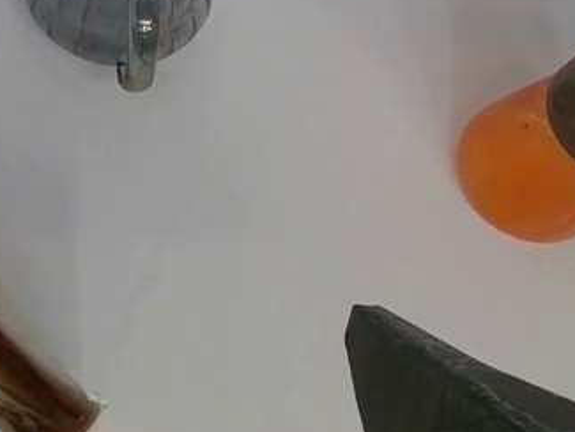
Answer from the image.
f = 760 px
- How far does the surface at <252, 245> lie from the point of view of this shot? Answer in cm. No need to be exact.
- I'd say 42cm.
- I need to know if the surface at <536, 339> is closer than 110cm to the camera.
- yes
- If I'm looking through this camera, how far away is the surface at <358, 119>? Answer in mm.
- Approximately 470mm.
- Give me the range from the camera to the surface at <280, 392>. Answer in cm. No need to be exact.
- Roughly 40cm.
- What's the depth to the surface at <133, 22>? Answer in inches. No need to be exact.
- Around 14in.
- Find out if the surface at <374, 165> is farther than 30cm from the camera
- yes
